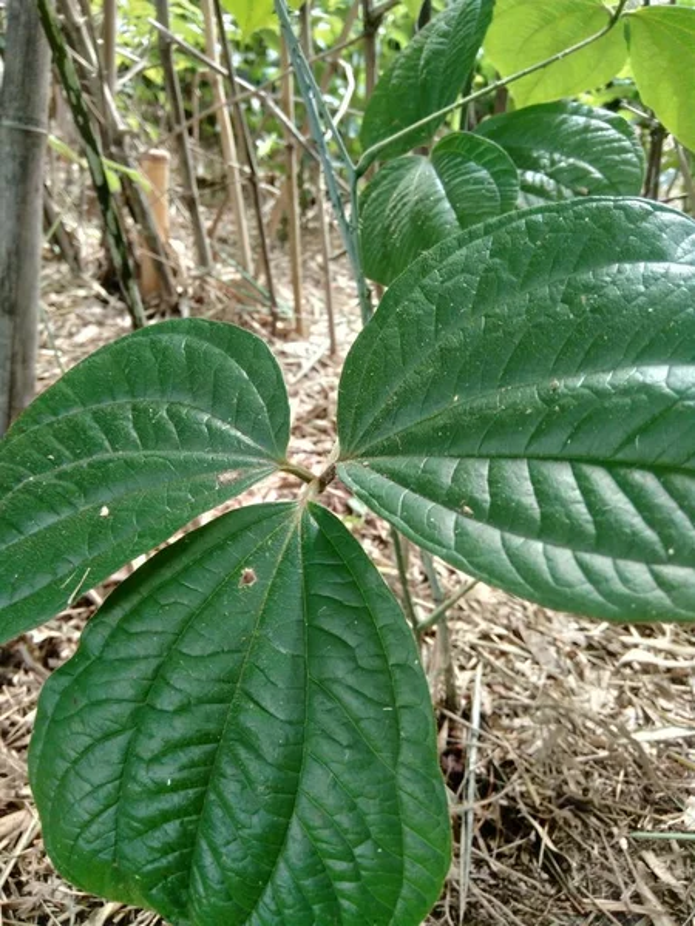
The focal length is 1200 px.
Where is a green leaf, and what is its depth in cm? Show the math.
Position in the image: (569, 152)
Edges: (478, 130), (643, 167)
Size in pixels = √((643 - 478)² + (167 - 130)²) = 169 px
True size ≈ 8.5 cm
Distance = focal length × true size / size in pixels = 1200 × 8.5 / 169 = 60.4 cm
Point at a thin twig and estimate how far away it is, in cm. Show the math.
Position in the image: (471, 795)
Edges: (459, 925), (481, 662)
Size in pixels = √((481 - 459)² + (925 - 662)²) = 264 px
True size ≈ 13.1 cm
Distance = focal length × true size / size in pixels = 1200 × 13.1 / 264 = 59.5 cm
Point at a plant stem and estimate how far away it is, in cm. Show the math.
Position in the image: (403, 577)
Edges: (394, 528), (414, 630)
Size in pixels = √((414 - 394)² + (630 - 528)²) = 104 px
True size ≈ 4.9 cm
Distance = focal length × true size / size in pixels = 1200 × 4.9 / 104 = 56.5 cm
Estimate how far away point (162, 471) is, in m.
0.493
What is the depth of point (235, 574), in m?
0.482
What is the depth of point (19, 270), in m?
0.658
